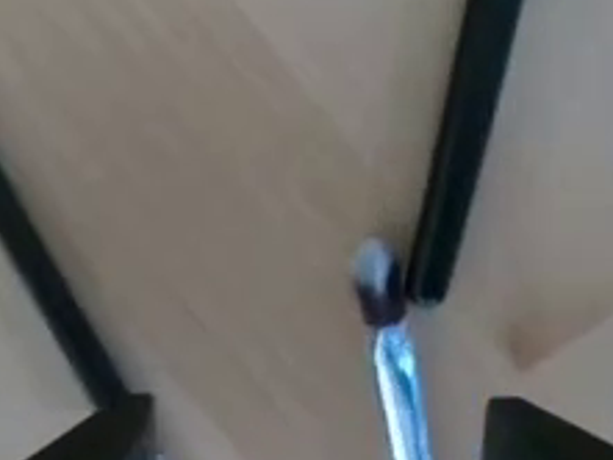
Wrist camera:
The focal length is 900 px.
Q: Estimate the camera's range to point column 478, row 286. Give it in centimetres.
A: Roughly 14.6 cm from the viewpoint.
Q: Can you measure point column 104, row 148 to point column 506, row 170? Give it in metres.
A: That's roughly 0.063 m.
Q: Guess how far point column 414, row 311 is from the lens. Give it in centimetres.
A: The depth is 14.7 cm.
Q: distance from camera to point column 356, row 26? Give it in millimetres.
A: 139 mm.
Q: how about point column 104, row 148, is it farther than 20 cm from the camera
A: No.
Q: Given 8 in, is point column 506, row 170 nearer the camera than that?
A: Yes.
